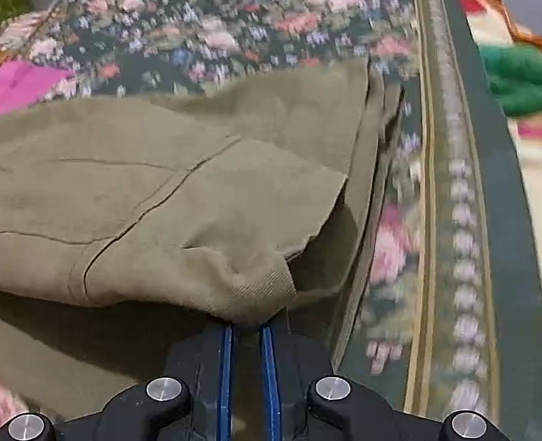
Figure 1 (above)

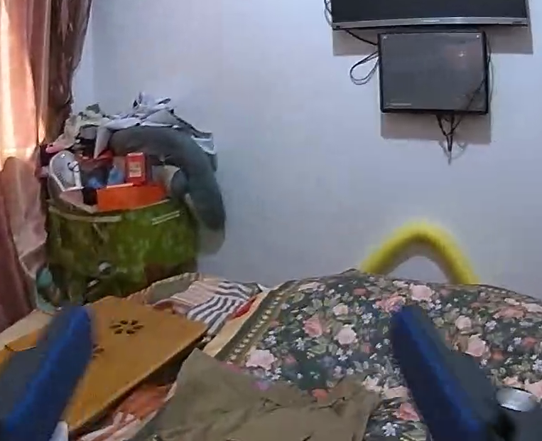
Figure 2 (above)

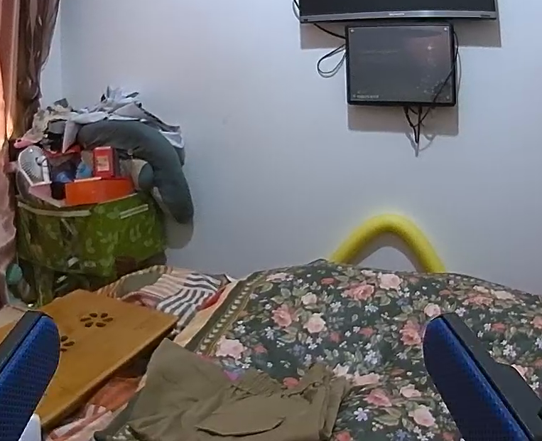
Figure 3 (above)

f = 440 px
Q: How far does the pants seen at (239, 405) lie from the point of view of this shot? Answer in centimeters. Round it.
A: About 59 cm from the camera.
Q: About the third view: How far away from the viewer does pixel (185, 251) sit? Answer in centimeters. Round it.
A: Approximately 206 cm.
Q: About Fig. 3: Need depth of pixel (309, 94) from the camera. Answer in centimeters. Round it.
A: I'd estimate 167 cm.
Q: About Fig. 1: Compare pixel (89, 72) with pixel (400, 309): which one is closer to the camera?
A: I'd say pixel (400, 309).
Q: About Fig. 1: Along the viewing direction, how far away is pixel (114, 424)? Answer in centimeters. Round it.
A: Roughly 7 cm.
